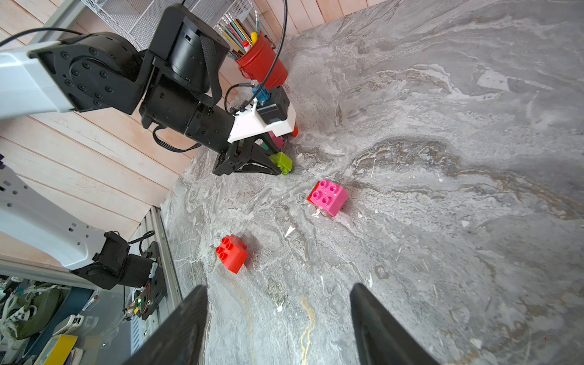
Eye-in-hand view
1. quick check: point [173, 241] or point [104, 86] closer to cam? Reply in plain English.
Point [104, 86] is nearer.
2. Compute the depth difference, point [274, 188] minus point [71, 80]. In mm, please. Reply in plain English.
The gap is 171 mm.
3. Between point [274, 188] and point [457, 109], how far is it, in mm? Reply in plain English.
Around 274 mm, point to point.
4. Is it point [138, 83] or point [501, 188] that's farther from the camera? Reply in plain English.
Point [138, 83] is farther.
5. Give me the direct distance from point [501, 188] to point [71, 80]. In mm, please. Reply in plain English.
About 423 mm, straight-line.
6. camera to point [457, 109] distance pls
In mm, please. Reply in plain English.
I'd say 240 mm.
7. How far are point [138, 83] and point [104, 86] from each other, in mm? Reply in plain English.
Just about 33 mm.
